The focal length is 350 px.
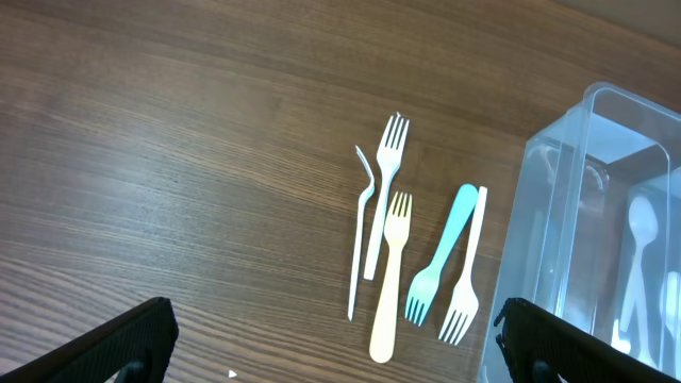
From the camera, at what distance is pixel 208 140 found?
342 mm

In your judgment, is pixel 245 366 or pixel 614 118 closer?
pixel 245 366

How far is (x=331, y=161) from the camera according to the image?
35.7cm

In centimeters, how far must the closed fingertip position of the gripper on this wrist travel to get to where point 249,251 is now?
23.9

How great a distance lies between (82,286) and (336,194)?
235mm

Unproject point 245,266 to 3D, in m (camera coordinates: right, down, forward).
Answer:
(-0.087, 0.068, 0.314)

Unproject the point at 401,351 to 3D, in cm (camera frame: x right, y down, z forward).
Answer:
(5.6, 14.6, 31.6)

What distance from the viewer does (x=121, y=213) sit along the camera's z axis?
1.015 feet

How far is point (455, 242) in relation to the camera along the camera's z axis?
35.5 centimetres

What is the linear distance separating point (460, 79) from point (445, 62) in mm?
28

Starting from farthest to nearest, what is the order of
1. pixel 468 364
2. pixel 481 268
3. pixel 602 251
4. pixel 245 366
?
pixel 602 251, pixel 481 268, pixel 468 364, pixel 245 366

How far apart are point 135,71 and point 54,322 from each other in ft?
0.792

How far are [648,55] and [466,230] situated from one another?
39.9cm

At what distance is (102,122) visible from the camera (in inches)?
12.97

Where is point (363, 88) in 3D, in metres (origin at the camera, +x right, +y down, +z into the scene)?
(0.026, -0.116, 0.388)

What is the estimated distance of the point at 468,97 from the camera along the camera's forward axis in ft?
1.345

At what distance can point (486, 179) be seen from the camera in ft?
1.254

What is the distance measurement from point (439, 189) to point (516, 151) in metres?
0.113

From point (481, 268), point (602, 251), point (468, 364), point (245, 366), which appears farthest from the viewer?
point (602, 251)

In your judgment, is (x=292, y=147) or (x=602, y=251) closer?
(x=292, y=147)

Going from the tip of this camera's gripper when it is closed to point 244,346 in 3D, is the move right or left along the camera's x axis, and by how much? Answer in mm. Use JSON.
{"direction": "left", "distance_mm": 82}

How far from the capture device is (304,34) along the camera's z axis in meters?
0.396

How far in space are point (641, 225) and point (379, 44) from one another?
370 millimetres

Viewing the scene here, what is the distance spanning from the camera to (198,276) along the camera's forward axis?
1.002 feet

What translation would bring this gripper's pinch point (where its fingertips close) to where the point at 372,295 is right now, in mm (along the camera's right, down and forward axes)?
(32, 64, 231)

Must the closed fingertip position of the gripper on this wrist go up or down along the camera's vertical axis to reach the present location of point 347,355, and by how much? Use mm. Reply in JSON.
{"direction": "down", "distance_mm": 112}
